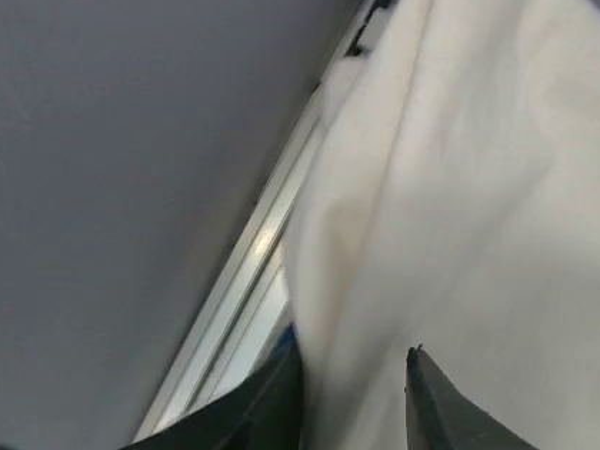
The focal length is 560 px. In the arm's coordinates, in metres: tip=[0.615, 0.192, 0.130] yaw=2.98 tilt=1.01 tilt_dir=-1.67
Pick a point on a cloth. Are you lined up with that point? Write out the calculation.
Cloth: at (525, 205)
Where the gripper would land if lowered vertically: (375, 360)
Offset right in the image ~ 0.059 m
Offset up in the image ~ 0.066 m
Image right, in the arm's axes = (cos(yaw), sin(yaw)) = (cos(2.98), sin(2.98)) = (-0.987, 0.161)
Image up, in the arm's axes = (-sin(yaw), cos(yaw)) = (-0.161, -0.987)
Move = offset right * image right + offset up * image up = 0.059 * (-0.987, 0.161) + 0.066 * (-0.161, -0.987) = (-0.069, -0.056) m
Target = tip + move = (0.615, 0.192) + (-0.069, -0.056) = (0.546, 0.136) m
Length of the move = sqrt((-0.069)**2 + (-0.056)**2) = 0.089 m
Lined up (within 0.02 m)? 0.089 >= 0.02, so no
